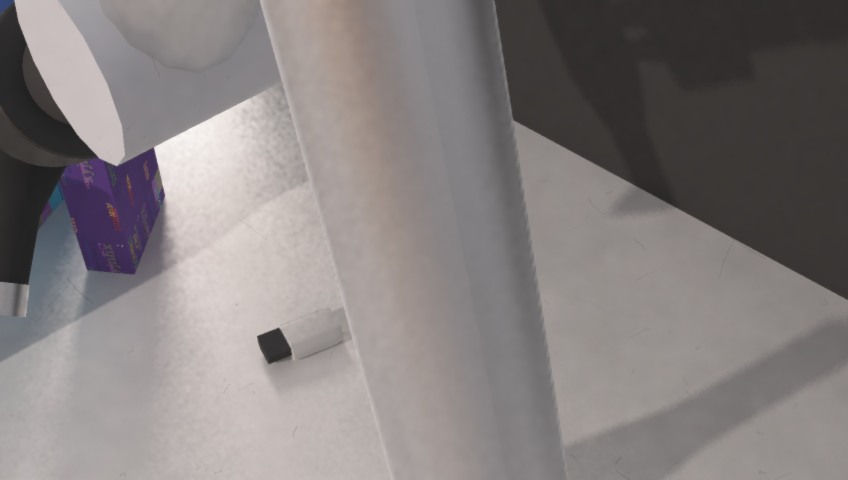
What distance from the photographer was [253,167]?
1032 millimetres

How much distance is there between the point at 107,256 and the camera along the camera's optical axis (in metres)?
0.939

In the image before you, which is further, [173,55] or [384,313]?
[173,55]

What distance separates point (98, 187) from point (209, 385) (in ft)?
0.533

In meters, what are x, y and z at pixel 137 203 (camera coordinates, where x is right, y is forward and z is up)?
(-0.219, 0.942, 0.028)

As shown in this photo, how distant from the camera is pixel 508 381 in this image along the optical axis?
358 mm

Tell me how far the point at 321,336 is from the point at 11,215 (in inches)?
11.67

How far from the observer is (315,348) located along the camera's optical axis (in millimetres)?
889

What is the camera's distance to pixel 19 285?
644 millimetres

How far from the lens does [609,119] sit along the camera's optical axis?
98.8cm

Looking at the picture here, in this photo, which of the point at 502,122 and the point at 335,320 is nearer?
the point at 502,122

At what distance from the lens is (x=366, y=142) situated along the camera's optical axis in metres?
0.306

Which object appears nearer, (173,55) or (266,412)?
(173,55)

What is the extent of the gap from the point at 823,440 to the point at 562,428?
17.7 cm

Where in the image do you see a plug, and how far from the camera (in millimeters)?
(301, 336), 886 millimeters

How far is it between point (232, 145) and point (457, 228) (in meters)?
0.753

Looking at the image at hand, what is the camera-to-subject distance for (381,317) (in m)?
0.342

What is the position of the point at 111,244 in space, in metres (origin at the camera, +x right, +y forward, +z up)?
(-0.235, 0.928, -0.003)
